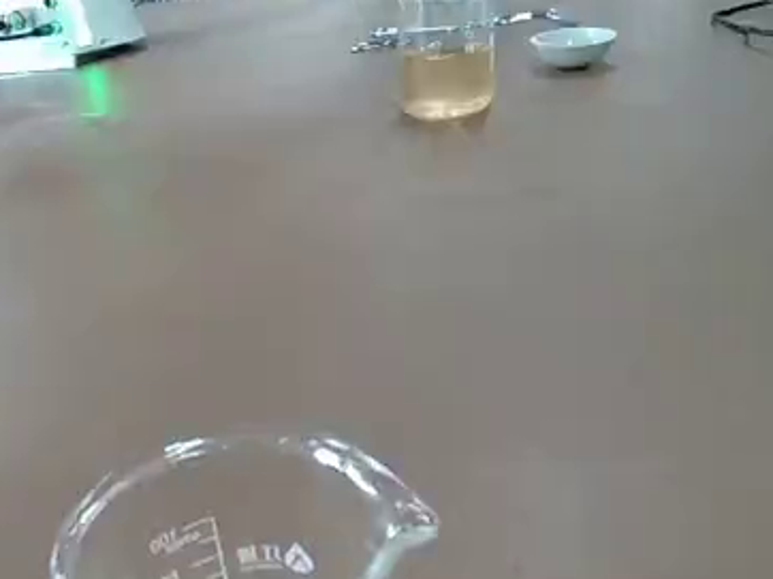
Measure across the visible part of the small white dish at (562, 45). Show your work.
Actual size ≈ 5.7 cm
Edge pixels: (534, 49), (607, 49)
Size in the image = 607 - 534 = 73 px
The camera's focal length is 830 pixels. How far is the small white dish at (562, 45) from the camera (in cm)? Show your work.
Depth = focal length × actual size / size in the image = 830 × 5.7 / 73 = 64.8 cm
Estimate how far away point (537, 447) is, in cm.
26.5
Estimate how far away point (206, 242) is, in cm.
46.1
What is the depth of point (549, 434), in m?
0.270
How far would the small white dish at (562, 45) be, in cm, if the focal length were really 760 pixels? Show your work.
Depth = focal length × actual size / size in the image = 760 × 5.7 / 73 = 59.3 cm
